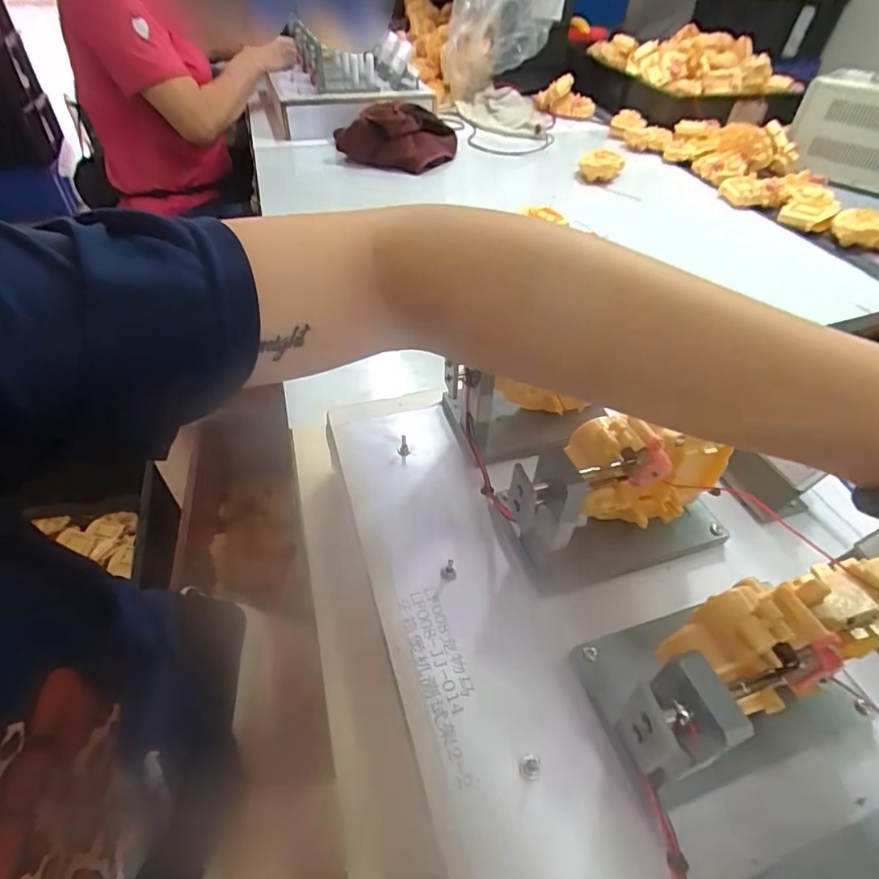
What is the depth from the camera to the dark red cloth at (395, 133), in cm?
98.9
